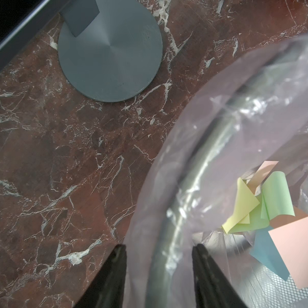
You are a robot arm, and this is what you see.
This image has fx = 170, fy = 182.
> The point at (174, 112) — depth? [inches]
13.1 inches
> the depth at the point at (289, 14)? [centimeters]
34.2 centimeters
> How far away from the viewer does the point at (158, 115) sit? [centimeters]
33.4 centimeters
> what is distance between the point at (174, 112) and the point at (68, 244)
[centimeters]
30.5 centimeters
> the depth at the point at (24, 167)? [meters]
0.332 meters
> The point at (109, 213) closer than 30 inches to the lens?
yes
